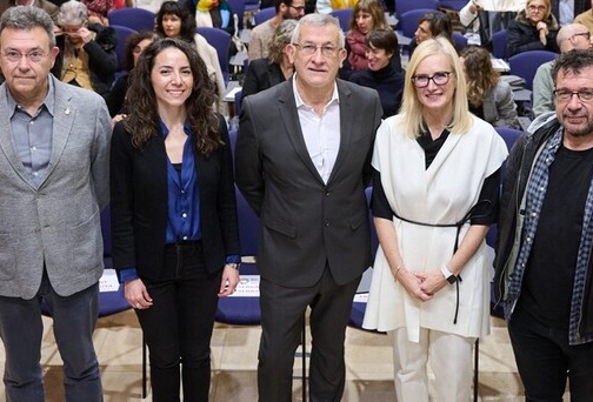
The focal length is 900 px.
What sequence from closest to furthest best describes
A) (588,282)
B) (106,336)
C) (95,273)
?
1. (588,282)
2. (95,273)
3. (106,336)

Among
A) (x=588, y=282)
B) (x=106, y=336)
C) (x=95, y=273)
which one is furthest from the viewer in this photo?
(x=106, y=336)

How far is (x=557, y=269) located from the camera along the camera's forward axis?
9.85 feet

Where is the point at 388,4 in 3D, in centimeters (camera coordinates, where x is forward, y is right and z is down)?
(1014, 104, -222)

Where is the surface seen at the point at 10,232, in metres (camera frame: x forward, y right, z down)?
(3.35, -1.01, 0.11)

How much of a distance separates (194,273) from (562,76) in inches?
60.3

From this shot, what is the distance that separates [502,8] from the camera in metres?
7.68

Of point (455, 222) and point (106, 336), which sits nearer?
point (455, 222)

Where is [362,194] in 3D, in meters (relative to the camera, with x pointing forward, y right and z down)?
(3.42, 0.25, -0.02)

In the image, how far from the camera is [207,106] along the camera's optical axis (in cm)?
338

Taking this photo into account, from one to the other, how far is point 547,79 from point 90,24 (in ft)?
11.3

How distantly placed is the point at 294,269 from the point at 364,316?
2.01ft

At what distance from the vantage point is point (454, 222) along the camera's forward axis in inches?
130

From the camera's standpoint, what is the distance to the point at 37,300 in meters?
3.63

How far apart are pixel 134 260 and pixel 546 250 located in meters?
1.50

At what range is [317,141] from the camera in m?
3.35

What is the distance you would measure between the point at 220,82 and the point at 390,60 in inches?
55.4

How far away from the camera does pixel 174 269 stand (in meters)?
3.42

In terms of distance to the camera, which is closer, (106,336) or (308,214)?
(308,214)

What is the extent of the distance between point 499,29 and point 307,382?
446 centimetres

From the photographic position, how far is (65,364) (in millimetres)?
3675

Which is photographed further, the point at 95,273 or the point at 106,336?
the point at 106,336

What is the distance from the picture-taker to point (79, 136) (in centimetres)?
335
